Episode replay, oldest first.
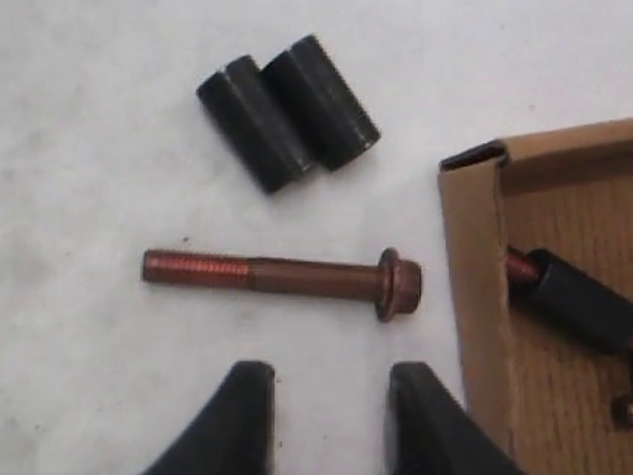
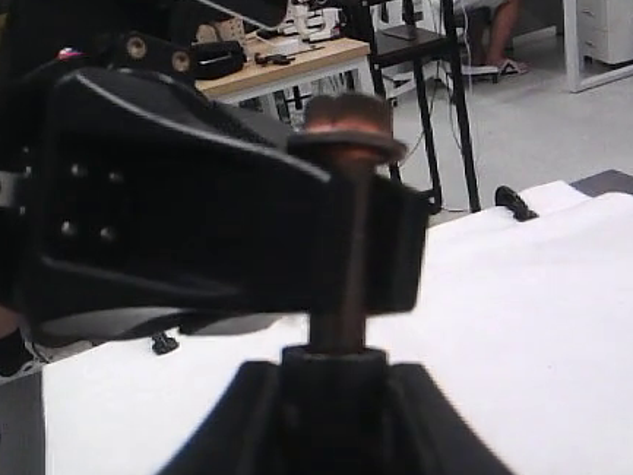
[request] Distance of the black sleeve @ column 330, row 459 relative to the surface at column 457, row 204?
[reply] 247.1 cm.
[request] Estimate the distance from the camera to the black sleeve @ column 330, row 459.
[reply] 10.4 cm.
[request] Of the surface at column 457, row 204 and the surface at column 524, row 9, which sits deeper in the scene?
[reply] The surface at column 524, row 9.
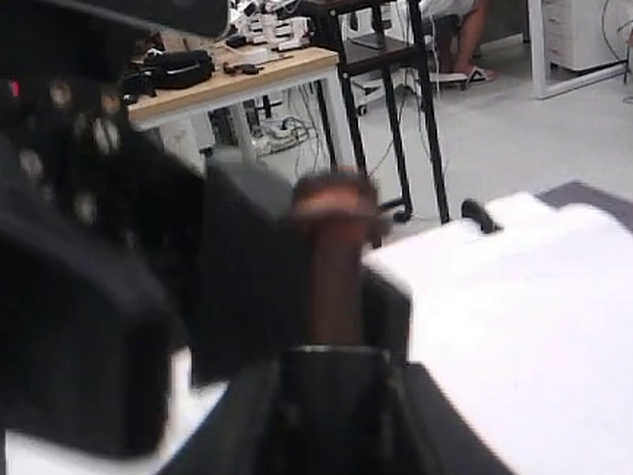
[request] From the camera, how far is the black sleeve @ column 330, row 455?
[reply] 10.3 cm.
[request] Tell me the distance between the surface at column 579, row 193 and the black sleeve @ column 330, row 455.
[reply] 79.1 cm.
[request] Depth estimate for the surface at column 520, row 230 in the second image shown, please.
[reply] 75.4 cm.
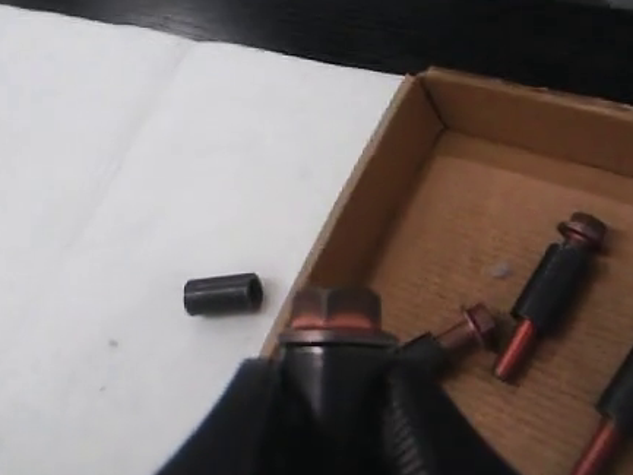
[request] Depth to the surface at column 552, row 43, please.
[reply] 35.6 cm.
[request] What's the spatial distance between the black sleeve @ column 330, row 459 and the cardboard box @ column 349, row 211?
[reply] 21.1 cm.
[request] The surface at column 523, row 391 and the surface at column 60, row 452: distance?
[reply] 22.0 cm.
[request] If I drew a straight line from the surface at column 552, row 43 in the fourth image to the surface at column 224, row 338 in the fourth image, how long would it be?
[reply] 22.0 cm.
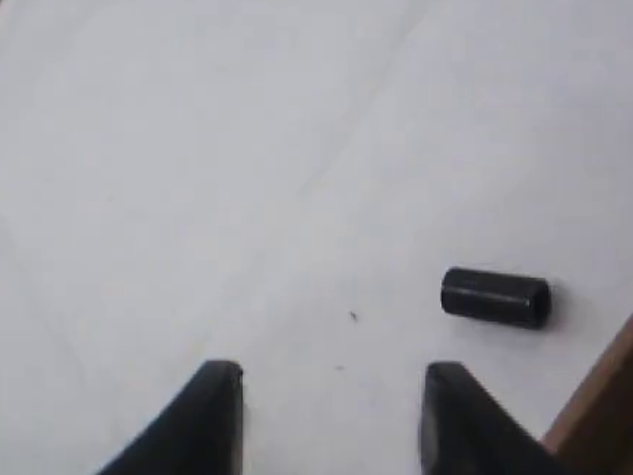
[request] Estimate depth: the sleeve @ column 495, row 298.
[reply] 24.1 cm.
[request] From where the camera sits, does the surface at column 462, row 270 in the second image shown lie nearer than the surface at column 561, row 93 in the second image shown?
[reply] Yes.
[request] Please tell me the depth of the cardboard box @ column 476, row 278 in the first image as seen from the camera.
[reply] 19.5 cm.
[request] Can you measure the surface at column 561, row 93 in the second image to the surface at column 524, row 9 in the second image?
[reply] 83.4 cm.
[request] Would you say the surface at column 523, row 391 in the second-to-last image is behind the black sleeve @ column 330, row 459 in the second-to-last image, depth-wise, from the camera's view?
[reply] Yes.
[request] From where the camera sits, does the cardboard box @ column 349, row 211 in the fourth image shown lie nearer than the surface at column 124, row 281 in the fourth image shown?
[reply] Yes.
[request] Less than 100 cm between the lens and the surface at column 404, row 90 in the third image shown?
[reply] No.
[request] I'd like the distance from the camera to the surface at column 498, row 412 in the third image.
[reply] 53.1 cm.
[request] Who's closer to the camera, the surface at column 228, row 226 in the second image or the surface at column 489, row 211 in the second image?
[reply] The surface at column 228, row 226 in the second image.
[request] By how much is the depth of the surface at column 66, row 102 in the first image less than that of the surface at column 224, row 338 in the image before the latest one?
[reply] 15.8 cm.
